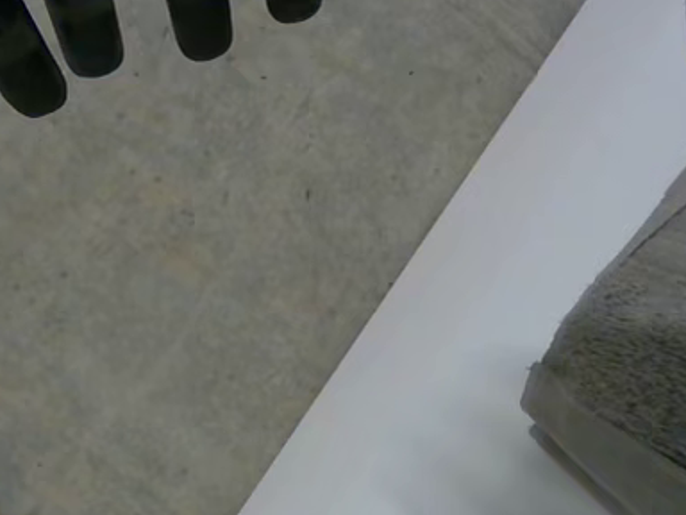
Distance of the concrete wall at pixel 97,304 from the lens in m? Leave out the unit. 0.534
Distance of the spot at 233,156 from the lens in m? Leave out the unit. 0.553
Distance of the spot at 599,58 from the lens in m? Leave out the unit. 0.504
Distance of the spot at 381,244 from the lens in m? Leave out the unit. 0.582
